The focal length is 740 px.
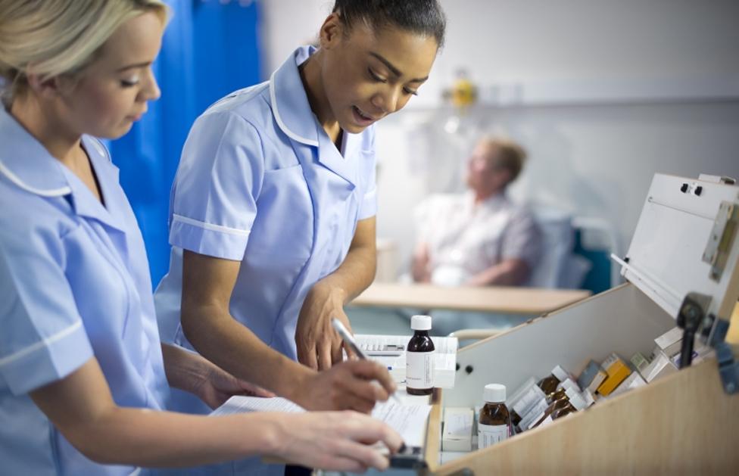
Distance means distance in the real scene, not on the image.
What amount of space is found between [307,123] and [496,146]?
358cm

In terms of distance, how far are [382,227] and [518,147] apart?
3.86 ft

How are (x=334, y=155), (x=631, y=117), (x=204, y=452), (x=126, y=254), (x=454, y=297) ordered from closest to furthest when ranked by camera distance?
(x=204, y=452) → (x=126, y=254) → (x=334, y=155) → (x=454, y=297) → (x=631, y=117)

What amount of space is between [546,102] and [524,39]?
462 millimetres

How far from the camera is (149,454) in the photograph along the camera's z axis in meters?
1.00

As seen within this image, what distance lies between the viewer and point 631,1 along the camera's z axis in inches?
193

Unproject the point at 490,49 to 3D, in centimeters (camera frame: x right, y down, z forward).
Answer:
(84, -131, 516)

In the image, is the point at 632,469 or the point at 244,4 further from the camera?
the point at 244,4

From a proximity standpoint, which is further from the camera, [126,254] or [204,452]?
[126,254]

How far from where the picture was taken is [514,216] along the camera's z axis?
4770 mm

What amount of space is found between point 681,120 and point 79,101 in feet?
15.3

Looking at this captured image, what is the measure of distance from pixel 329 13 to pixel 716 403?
0.99 meters

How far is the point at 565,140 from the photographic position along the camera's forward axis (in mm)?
5066

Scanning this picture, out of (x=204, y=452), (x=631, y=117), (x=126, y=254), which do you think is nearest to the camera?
(x=204, y=452)

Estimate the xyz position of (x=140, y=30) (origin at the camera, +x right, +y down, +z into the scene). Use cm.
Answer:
(-31, -28, 101)

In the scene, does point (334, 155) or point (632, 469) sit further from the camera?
point (334, 155)

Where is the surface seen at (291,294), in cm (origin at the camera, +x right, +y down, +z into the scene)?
(-16, 12, 155)

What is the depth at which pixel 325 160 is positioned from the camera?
5.02 ft

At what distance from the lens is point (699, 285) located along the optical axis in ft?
3.84

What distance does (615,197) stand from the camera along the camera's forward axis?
5.04 meters

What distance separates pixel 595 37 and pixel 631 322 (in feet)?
12.3

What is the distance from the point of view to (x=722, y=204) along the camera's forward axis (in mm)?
1153

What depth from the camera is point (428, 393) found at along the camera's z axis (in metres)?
1.44
